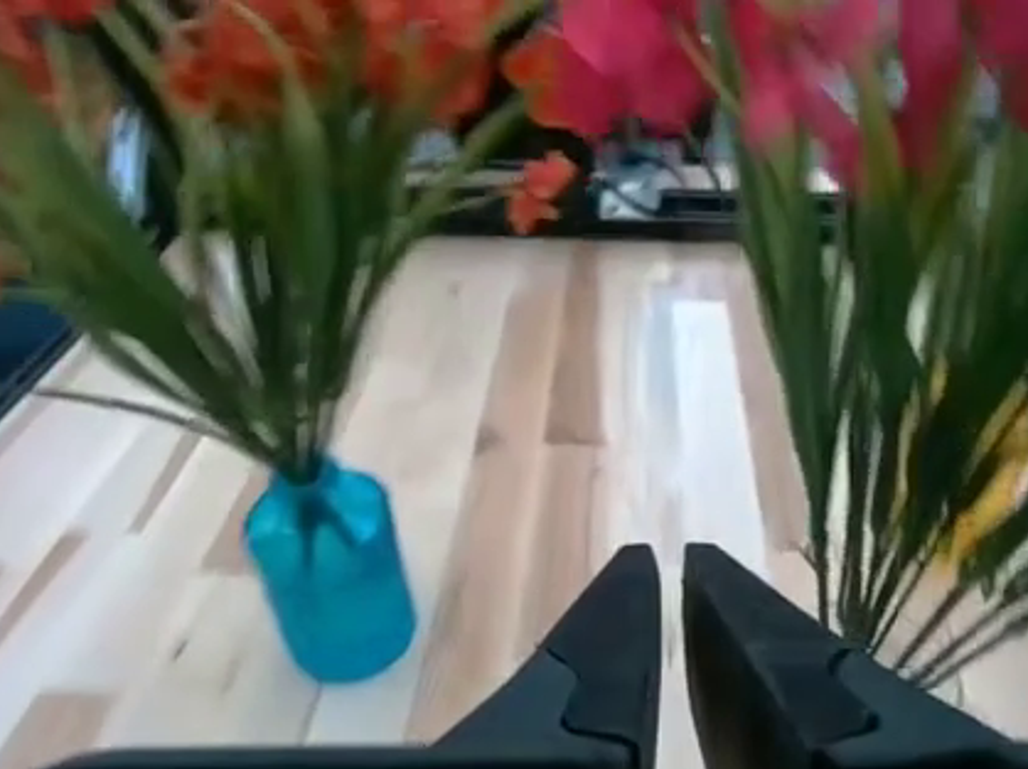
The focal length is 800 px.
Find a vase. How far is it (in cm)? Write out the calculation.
Pixel: (318, 526)
Endpoints: (267, 592), (399, 554)
Apparent size = √((399 − 267)² + (592 − 554)²) = 137 px
Physical size ≈ 5.8 cm
Depth = focal length × physical size ÷ apparent size = 800 × 5.8 ÷ 137 = 33.9 cm
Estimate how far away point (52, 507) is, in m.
0.468
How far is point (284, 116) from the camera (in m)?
0.233
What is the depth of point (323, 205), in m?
0.249
